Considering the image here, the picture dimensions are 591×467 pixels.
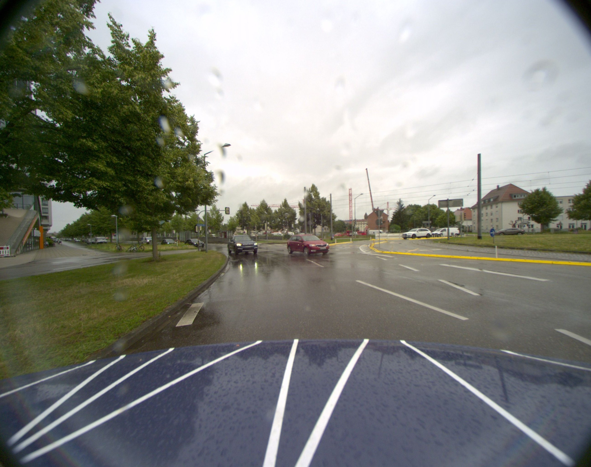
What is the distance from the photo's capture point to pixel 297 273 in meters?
8.34

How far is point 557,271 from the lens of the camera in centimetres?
669

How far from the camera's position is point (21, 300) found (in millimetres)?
6256

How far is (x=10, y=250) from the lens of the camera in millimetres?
19759

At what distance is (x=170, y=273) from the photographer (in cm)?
933

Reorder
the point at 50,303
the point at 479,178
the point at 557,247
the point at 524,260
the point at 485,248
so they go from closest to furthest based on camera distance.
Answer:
the point at 50,303 → the point at 524,260 → the point at 557,247 → the point at 485,248 → the point at 479,178

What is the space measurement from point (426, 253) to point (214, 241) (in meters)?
42.0

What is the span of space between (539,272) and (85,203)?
1596 centimetres

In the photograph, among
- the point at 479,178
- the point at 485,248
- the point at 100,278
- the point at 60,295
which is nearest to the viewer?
the point at 60,295

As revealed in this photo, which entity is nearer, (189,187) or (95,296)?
(95,296)

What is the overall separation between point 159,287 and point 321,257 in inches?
341

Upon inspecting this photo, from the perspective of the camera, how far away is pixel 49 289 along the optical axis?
7.50 m

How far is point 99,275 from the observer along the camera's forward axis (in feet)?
34.1

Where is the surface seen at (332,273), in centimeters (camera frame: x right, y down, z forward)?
(136, 143, 792)

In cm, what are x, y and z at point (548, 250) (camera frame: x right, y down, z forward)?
(1199, 72, 988)

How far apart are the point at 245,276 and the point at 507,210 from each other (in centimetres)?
10425

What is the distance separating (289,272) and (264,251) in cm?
1260

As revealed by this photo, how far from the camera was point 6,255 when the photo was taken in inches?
772

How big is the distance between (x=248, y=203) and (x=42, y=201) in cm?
6883

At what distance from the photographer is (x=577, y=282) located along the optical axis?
542 centimetres

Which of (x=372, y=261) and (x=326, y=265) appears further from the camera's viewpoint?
(x=372, y=261)

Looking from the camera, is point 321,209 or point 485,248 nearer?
point 485,248

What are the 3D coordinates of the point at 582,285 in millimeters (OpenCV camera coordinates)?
(7096, 1225, 5159)
